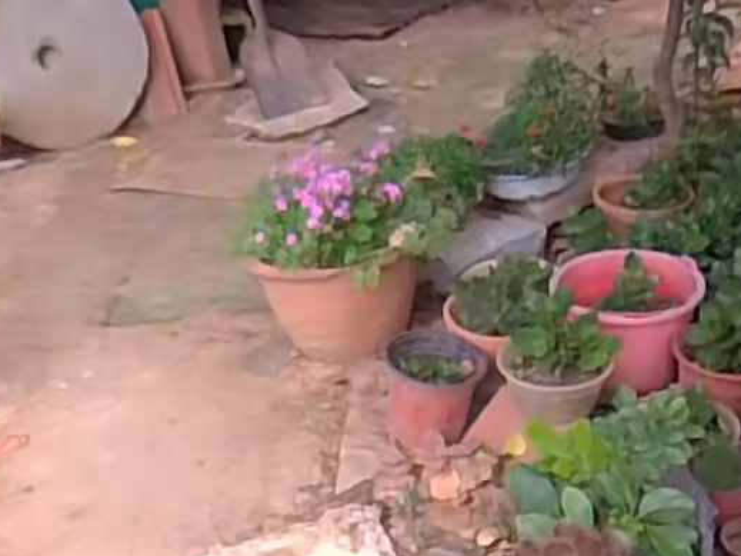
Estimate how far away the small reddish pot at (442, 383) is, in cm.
153.7
